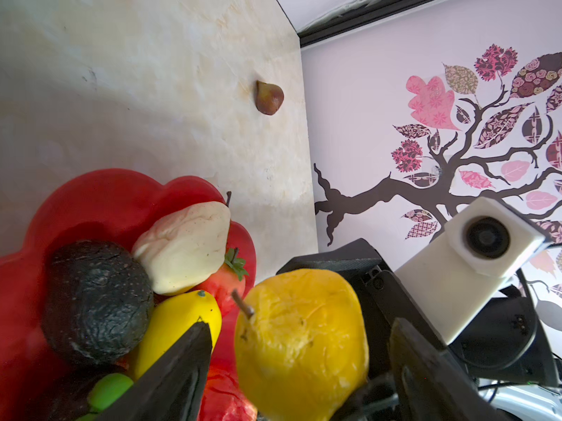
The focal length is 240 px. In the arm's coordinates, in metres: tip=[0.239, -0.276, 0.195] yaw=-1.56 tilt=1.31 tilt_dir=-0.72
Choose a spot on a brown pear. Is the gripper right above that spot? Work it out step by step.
Brown pear: at (270, 97)
Spot straight below the gripper: (99, 320)
Gap right in the image: about 0.194 m
Gap up in the image: about 0.318 m
Image right, in the arm's axes = (cos(yaw), sin(yaw)) = (cos(-1.56), sin(-1.56)) = (0.011, -1.000)
Image up, in the arm's axes = (-sin(yaw), cos(yaw)) = (1.000, 0.011)
Move = gap right * image right + gap up * image up = 0.194 * (0.011, -1.000) + 0.318 * (1.000, 0.011) = (0.320, -0.191) m
Target = tip + move = (0.239, -0.276) + (0.320, -0.191) = (0.559, -0.467) m
Length of the move = sqrt(0.320^2 + (-0.191)^2) = 0.373 m
Lined up (within 0.02 m)? 0.373 >= 0.02, so no
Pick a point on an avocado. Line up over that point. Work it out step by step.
Avocado: at (99, 304)
Spot straight below the gripper: (99, 320)
Gap right in the image: about -0.001 m
Gap up in the image: about 0.008 m
Image right, in the arm's axes = (cos(yaw), sin(yaw)) = (cos(-1.56), sin(-1.56)) = (0.011, -1.000)
Image up, in the arm's axes = (-sin(yaw), cos(yaw)) = (1.000, 0.011)
Move = gap right * image right + gap up * image up = -0.001 * (0.011, -1.000) + 0.008 * (1.000, 0.011) = (0.008, 0.001) m
Target = tip + move = (0.239, -0.276) + (0.008, 0.001) = (0.247, -0.275) m
Length of the move = sqrt(0.008^2 + 0.001^2) = 0.008 m
Lined up already (within 0.02 m)? 0.008 < 0.02, so yes
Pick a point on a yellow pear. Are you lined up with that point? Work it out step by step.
Yellow pear: at (300, 344)
Spot straight below the gripper: (99, 320)
Gap right in the image: about -0.014 m (measured in the arm's xy plane; from this camera angle, the point appears right of the landing spot)
Gap up in the image: about -0.001 m
Image right, in the arm's axes = (cos(yaw), sin(yaw)) = (cos(-1.56), sin(-1.56)) = (0.011, -1.000)
Image up, in the arm's axes = (-sin(yaw), cos(yaw)) = (1.000, 0.011)
Move = gap right * image right + gap up * image up = -0.014 * (0.011, -1.000) + (-0.001) * (1.000, 0.011) = (-0.001, 0.014) m
Target = tip + move = (0.239, -0.276) + (-0.001, 0.014) = (0.238, -0.262) m
Length of the move = sqrt((-0.001)^2 + 0.014^2) = 0.014 m
Lined up (within 0.02 m)? 0.014 < 0.02, so yes
